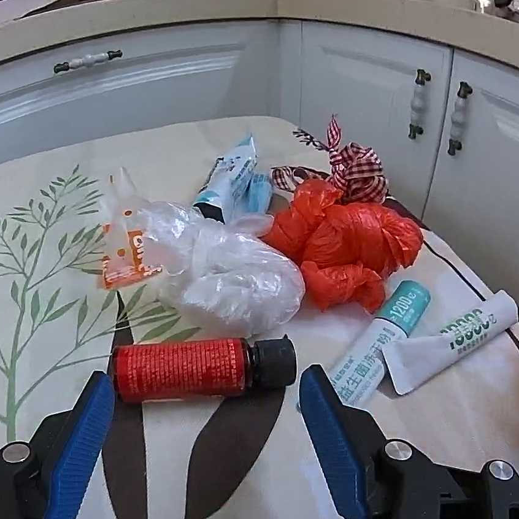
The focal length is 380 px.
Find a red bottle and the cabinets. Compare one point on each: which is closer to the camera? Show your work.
Red bottle: at (185, 377), depth: about 13.7 cm
Cabinets: at (91, 86), depth: about 57.0 cm
Compare the depths: 13.7 < 57.0
Closer: red bottle
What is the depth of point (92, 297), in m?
0.202
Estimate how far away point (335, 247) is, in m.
0.171
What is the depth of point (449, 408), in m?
0.132
